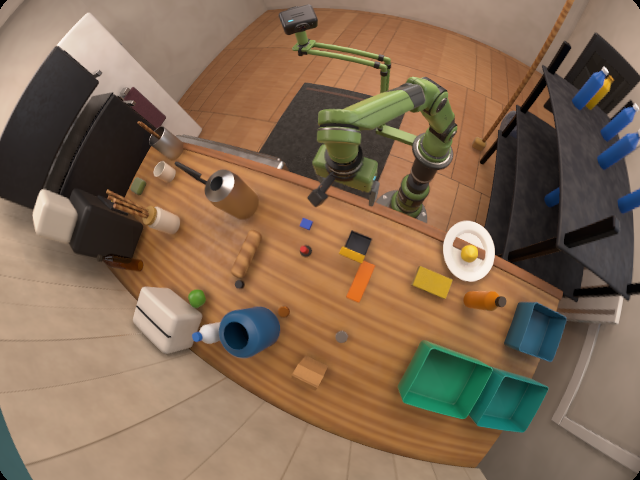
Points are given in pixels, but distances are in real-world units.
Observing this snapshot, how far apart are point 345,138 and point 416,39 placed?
325.8 cm

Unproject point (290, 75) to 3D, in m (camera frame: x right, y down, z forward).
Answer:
(-0.331, -1.844, 2.214)

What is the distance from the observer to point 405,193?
3.767 ft

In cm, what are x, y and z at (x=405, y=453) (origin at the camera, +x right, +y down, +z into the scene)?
(33.4, 83.4, 62.0)

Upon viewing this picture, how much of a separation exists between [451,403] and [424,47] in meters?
3.379

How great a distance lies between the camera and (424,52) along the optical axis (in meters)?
2.026

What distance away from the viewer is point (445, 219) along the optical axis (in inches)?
64.87

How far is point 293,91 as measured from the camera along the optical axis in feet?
7.037

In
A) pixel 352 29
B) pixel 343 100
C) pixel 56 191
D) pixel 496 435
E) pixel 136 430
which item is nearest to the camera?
pixel 136 430

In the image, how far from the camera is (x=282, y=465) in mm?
437

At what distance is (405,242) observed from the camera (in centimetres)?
79.5

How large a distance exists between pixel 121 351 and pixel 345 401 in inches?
31.60

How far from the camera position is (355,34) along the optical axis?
224.6cm

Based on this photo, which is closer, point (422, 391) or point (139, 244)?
point (422, 391)

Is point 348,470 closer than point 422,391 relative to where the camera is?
Yes

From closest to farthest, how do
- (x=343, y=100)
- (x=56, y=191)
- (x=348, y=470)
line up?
(x=348, y=470) → (x=56, y=191) → (x=343, y=100)

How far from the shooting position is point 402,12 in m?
2.150

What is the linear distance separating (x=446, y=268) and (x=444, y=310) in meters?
0.148

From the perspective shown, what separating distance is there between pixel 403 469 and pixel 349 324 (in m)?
0.610

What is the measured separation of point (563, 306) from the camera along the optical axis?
3.284 ft

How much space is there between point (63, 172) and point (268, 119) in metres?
1.854

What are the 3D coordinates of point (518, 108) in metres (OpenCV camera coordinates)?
(1.261, -0.836, 0.970)

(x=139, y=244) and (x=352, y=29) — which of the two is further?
(x=352, y=29)
